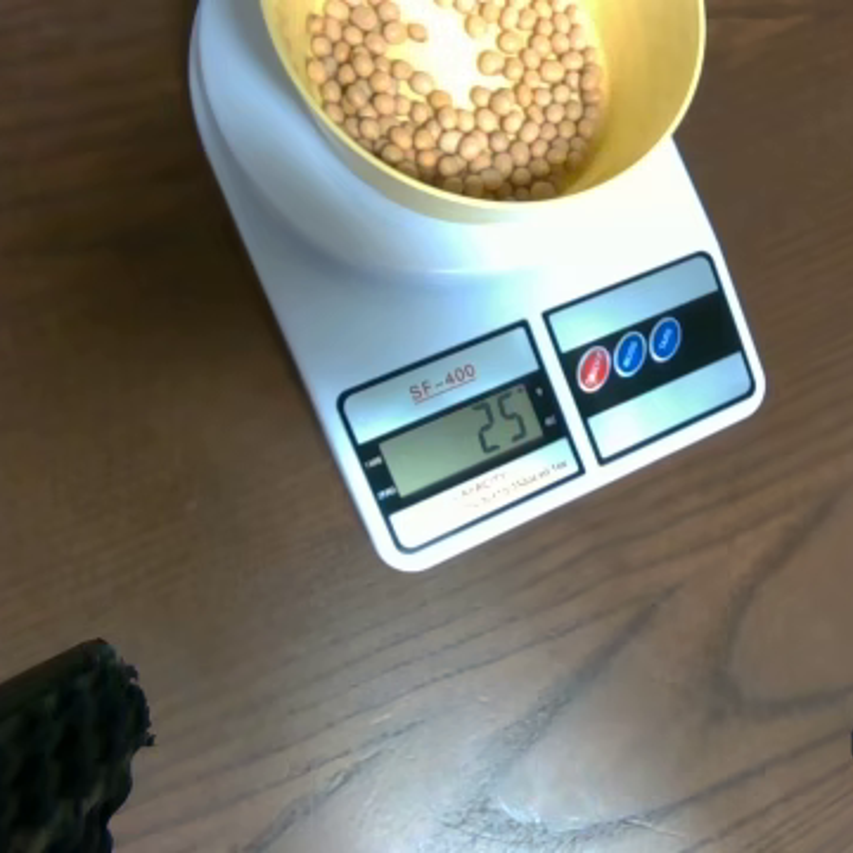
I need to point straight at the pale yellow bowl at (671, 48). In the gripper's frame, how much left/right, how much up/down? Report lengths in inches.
1.9 inches right, 2.9 inches up

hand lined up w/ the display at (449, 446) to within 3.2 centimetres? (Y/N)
N

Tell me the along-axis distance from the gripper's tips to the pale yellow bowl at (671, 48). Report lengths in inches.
6.9 inches

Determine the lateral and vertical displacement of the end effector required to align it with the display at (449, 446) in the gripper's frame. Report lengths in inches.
0.7 inches left, 1.7 inches down

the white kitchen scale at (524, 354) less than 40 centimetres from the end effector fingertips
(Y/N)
Y

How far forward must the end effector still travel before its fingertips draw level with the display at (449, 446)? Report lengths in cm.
14.9 centimetres

